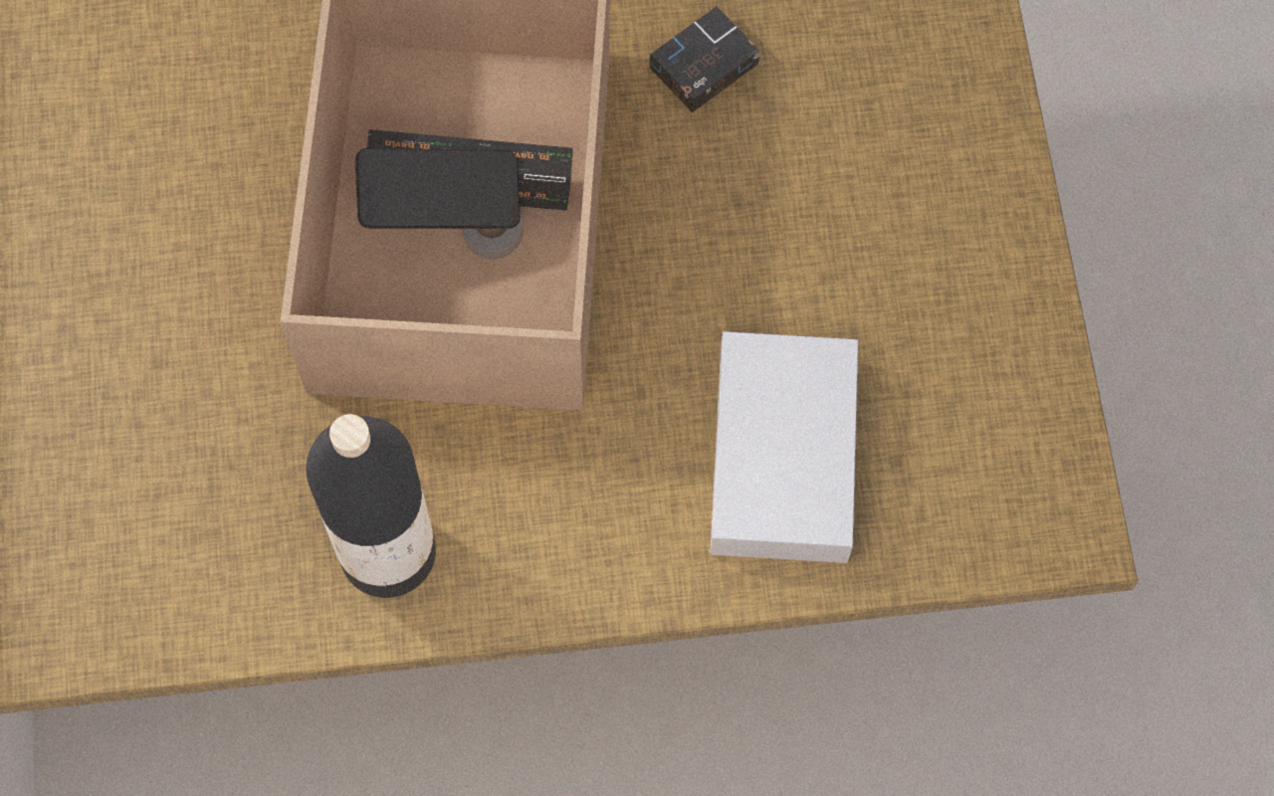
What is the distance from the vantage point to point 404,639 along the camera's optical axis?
6.464 ft

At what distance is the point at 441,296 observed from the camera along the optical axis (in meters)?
2.090

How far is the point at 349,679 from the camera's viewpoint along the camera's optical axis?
102.54 inches

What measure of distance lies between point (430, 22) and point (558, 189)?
218mm

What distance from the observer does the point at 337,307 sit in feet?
6.839

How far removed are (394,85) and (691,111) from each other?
0.967 ft

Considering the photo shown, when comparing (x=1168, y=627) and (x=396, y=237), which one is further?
(x=1168, y=627)

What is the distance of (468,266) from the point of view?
2101mm

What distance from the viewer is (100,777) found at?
2559 mm

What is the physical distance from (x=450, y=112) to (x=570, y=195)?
0.491 ft

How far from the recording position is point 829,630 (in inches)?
103.59

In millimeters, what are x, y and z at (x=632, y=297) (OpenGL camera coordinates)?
(-4, 96, -2094)

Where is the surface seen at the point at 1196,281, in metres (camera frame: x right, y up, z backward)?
(0.715, 0.149, -2.803)

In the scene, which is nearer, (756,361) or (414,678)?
(756,361)

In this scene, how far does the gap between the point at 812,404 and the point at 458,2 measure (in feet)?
1.696

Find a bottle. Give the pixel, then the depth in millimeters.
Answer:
(372, 504), 1761 millimeters

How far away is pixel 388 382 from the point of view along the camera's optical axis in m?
2.016
